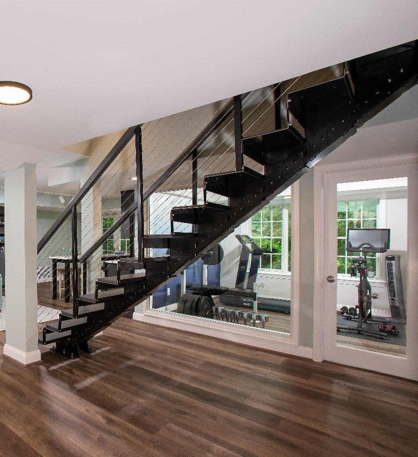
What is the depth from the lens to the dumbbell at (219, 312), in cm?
434.4
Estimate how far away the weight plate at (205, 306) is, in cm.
448.0
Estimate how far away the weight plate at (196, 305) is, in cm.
453.5
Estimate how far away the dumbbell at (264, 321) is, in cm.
391.0
